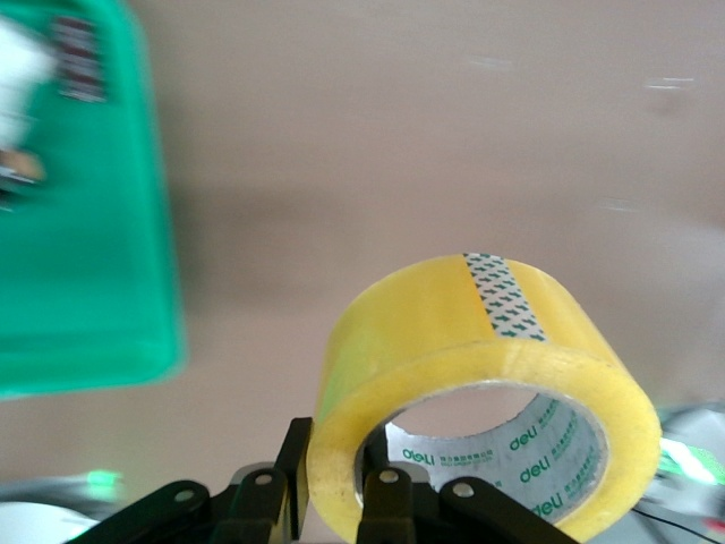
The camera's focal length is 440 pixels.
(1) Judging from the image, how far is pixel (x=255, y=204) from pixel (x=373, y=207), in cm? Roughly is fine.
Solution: 11 cm
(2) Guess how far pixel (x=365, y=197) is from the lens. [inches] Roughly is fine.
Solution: 17 in
